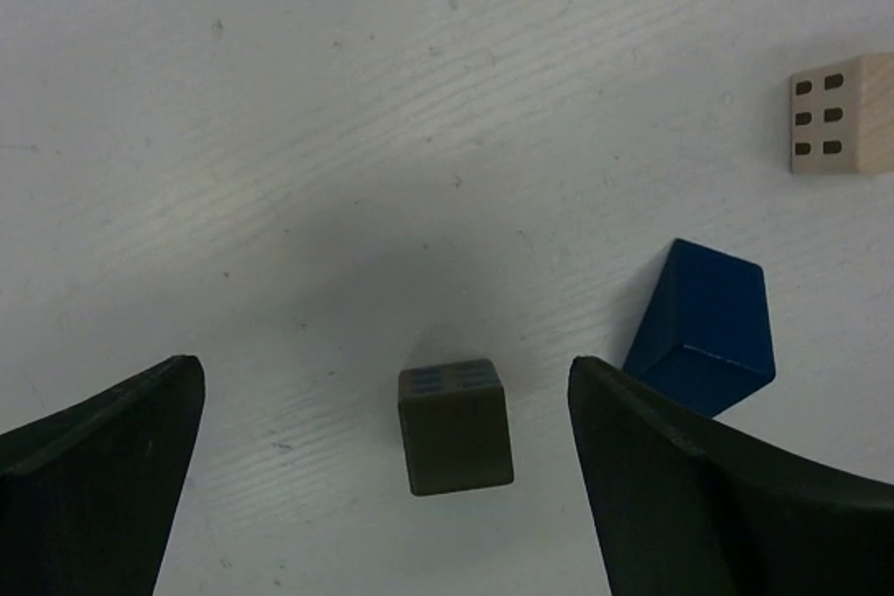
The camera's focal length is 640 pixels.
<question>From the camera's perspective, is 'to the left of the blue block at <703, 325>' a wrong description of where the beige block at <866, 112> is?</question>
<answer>yes</answer>
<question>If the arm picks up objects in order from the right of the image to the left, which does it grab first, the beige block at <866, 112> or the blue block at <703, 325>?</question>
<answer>the beige block</answer>
